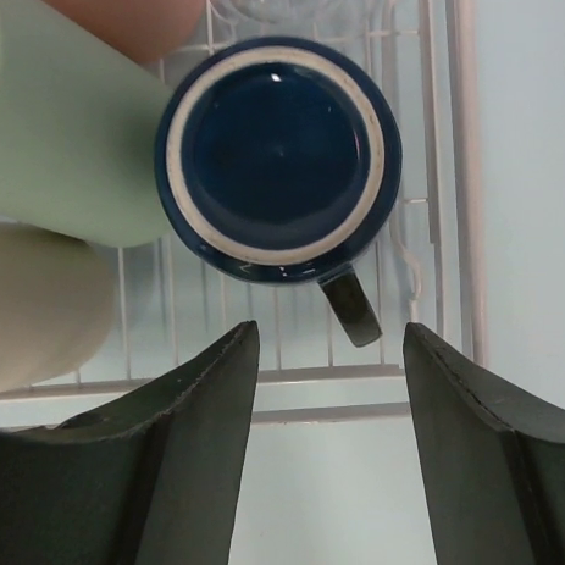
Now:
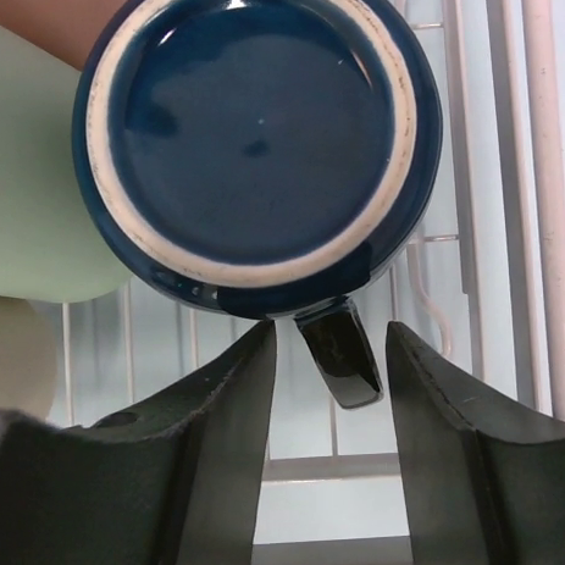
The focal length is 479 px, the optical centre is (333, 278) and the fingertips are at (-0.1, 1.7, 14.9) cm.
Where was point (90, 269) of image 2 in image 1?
[142, 223]
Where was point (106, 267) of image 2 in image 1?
[154, 223]
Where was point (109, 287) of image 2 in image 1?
[153, 237]
